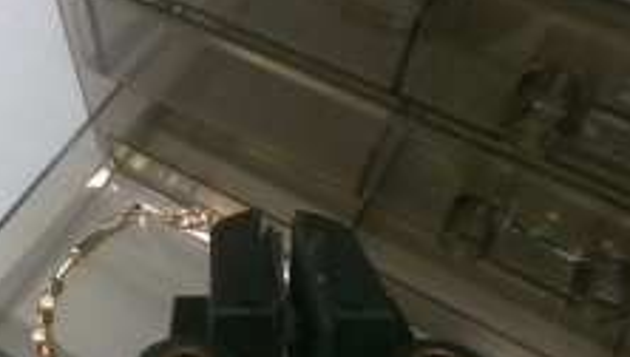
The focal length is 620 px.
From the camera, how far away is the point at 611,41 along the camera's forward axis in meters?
0.093

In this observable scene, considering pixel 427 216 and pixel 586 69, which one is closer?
pixel 586 69

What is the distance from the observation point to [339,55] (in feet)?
0.386

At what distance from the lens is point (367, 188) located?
5.51 inches

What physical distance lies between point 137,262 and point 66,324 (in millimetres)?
26

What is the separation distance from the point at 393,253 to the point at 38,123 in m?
0.121

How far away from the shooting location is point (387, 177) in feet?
0.439

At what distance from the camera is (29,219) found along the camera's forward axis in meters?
0.172

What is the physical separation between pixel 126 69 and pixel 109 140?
0.114ft

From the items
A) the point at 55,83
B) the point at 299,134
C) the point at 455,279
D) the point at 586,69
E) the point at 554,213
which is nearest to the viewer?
the point at 586,69

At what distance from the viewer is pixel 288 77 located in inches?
5.02

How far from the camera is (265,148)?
14.7 cm

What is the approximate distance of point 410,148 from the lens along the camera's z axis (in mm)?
125

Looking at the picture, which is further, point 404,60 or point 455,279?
point 455,279

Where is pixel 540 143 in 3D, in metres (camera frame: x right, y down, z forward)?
(0.033, -0.005, 0.101)

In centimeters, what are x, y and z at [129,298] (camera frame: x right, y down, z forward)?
(-5.1, 3.3, 16.2)

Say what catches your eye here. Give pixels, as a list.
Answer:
- gold chain (52, 301)

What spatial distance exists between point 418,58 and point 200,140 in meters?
0.099
